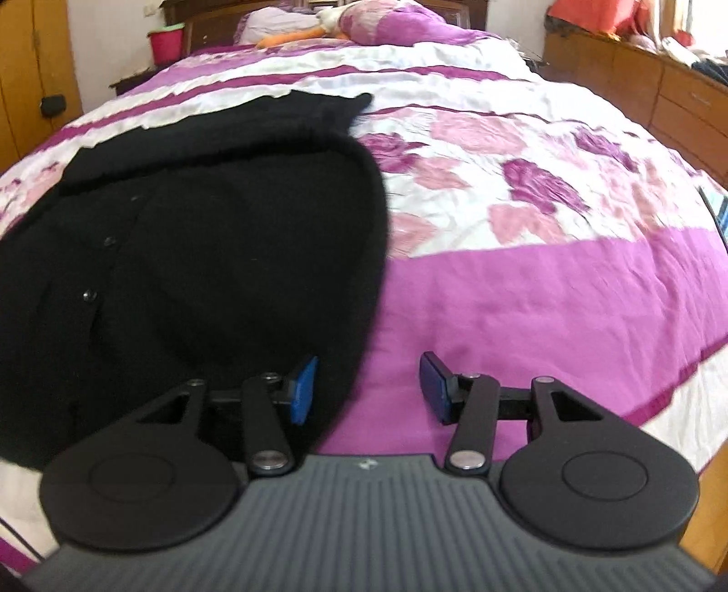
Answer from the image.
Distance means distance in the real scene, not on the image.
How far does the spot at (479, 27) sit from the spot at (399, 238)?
Somewhere around 230.5 cm.
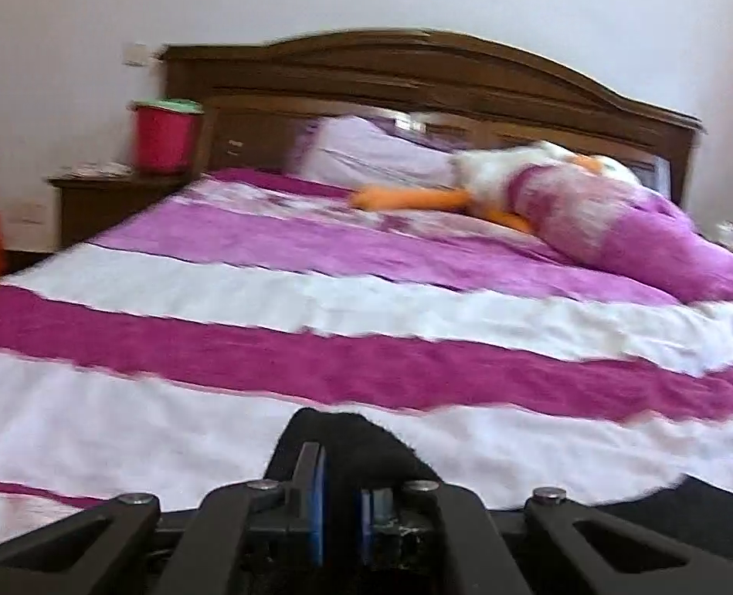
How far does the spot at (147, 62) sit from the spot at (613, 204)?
Somewhere around 179.1 cm.
